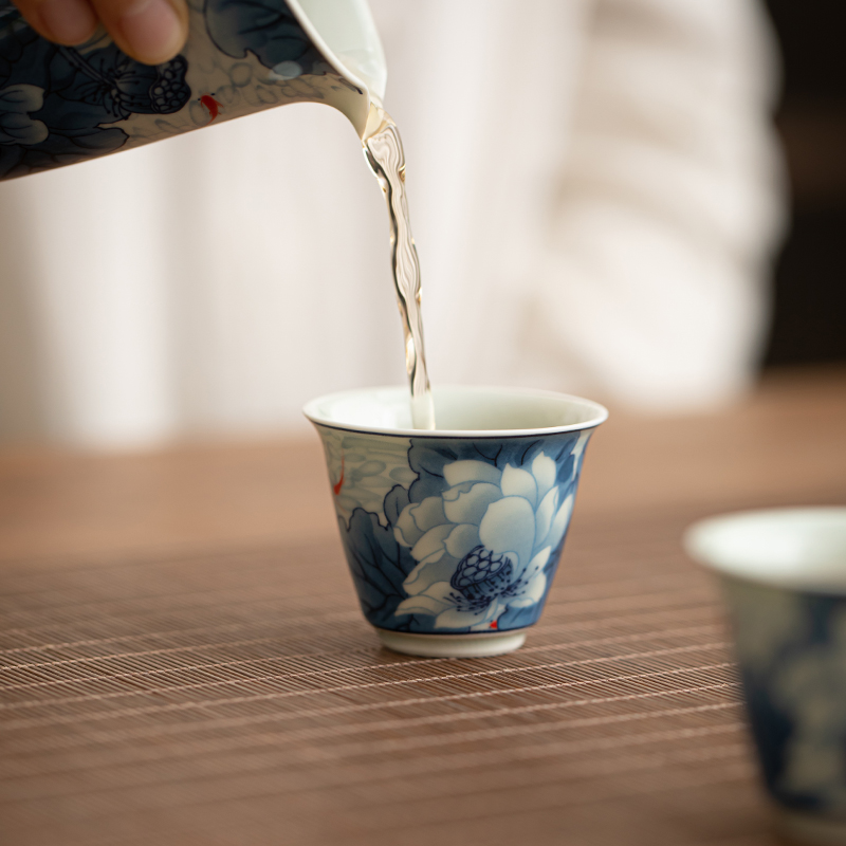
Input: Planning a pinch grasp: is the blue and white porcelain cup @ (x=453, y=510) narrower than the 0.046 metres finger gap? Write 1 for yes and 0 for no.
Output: 0
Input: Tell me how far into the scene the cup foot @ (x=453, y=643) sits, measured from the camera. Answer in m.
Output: approx. 0.366 metres
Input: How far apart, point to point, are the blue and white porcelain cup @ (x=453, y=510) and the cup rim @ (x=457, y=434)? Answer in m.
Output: approx. 0.017 metres
